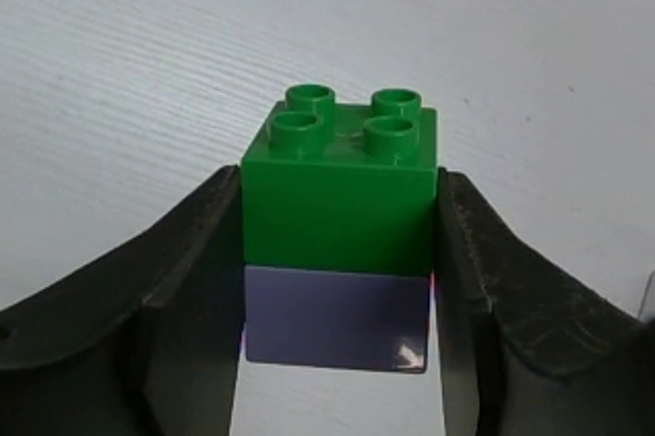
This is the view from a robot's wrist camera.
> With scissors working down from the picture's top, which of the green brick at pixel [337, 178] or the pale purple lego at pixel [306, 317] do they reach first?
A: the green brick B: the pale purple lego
A: the green brick
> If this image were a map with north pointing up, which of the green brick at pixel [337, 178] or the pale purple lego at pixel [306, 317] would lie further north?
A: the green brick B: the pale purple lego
A: the green brick
